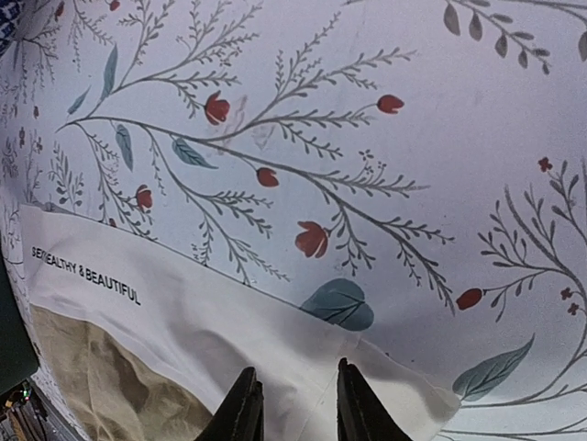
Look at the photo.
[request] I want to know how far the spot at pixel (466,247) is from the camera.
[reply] Its depth is about 80 mm.
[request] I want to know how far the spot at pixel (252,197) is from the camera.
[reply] Its depth is about 104 mm.
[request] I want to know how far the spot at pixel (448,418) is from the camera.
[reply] Its depth is about 90 mm.
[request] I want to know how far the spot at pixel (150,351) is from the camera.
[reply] Its depth is about 148 mm.
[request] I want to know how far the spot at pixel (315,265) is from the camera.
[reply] Its depth is about 99 mm.
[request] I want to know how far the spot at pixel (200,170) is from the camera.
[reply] Its depth is about 110 mm.
